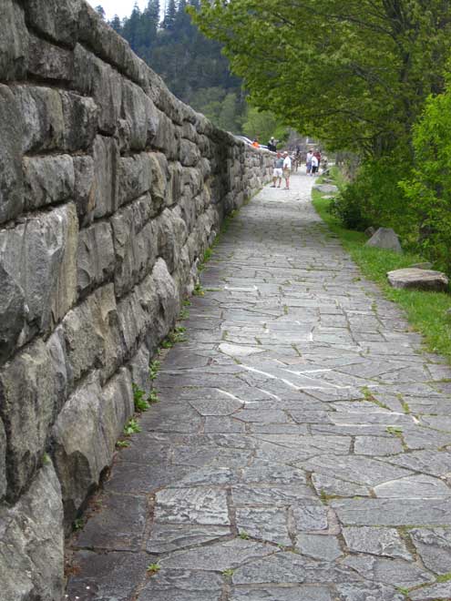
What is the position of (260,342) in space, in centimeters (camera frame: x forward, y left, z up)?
(682, -29, -36)

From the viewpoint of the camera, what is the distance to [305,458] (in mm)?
4258

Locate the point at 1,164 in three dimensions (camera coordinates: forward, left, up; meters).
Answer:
(2.26, 0.63, 0.38)

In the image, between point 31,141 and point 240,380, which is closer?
point 31,141

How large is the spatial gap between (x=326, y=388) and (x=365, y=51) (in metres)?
10.3

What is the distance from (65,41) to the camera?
3152 mm

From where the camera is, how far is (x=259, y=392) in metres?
5.43

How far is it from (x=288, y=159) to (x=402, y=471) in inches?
1141

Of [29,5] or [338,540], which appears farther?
[338,540]

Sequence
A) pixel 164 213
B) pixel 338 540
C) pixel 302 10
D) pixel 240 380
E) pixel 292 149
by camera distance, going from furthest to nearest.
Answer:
pixel 292 149, pixel 302 10, pixel 164 213, pixel 240 380, pixel 338 540

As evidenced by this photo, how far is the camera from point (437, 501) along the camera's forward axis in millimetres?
3758

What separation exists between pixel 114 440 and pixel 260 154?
26.8m

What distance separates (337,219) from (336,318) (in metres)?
11.6

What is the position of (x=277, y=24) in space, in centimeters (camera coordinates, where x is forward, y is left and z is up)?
(1529, -98, 523)

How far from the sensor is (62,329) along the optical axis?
3205 millimetres

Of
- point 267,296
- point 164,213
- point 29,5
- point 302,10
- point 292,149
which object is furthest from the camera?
point 292,149

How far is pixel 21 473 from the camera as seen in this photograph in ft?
8.18

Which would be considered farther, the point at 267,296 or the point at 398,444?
the point at 267,296

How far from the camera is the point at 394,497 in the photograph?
3.79m

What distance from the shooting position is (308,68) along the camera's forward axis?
13805mm

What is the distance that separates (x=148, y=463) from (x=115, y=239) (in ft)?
3.90

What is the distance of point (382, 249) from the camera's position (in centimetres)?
1364

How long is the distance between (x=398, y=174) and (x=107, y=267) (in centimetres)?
1108
